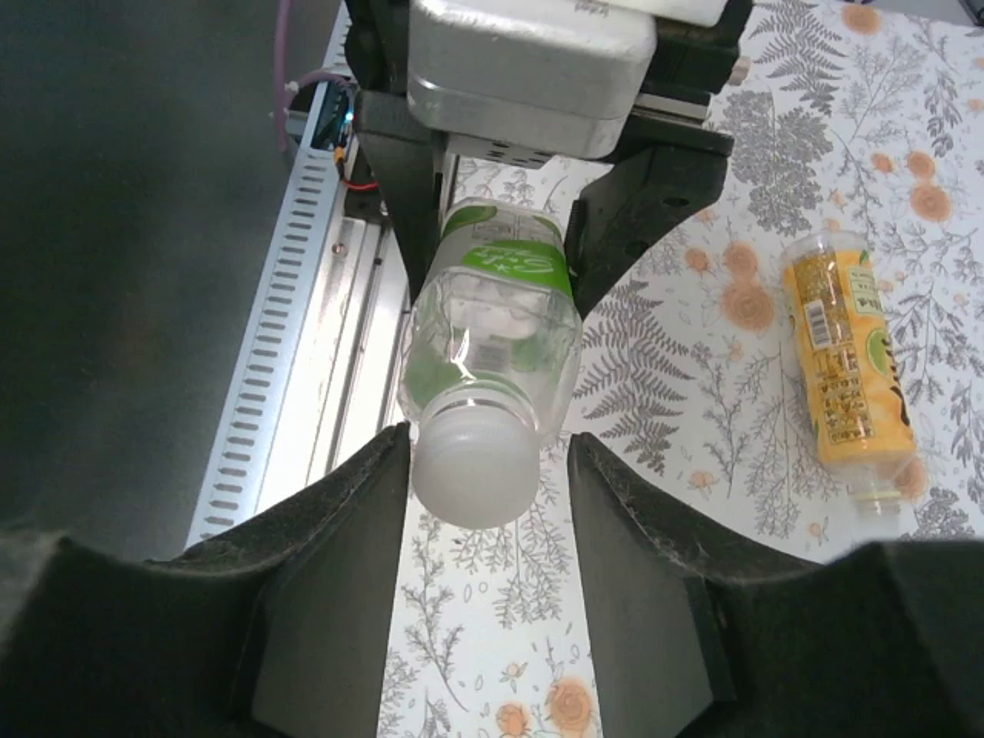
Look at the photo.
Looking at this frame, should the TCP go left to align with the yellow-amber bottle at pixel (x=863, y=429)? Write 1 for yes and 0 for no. 0
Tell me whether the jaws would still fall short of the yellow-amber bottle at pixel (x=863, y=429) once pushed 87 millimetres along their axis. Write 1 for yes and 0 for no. 1
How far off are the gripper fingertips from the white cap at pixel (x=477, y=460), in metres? 0.005 metres
